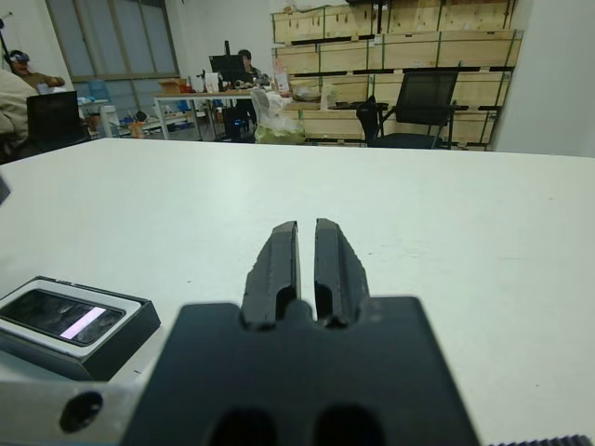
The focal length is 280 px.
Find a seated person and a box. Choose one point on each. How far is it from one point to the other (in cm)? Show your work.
Seated person: at (14, 98), depth ~ 157.8 cm
Box: at (102, 349), depth ~ 14.6 cm
Gap in the image plane ~ 188.8 cm
Depth gap = 157.8 - 14.6 = 143.2 cm
Total distance = sqrt(gap in the image plane**2 + depth gap**2) = sqrt(188.8**2 + 143.2**2) = 237.0 cm
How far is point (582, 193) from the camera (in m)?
0.347
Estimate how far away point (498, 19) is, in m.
1.997
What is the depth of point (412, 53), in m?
2.193
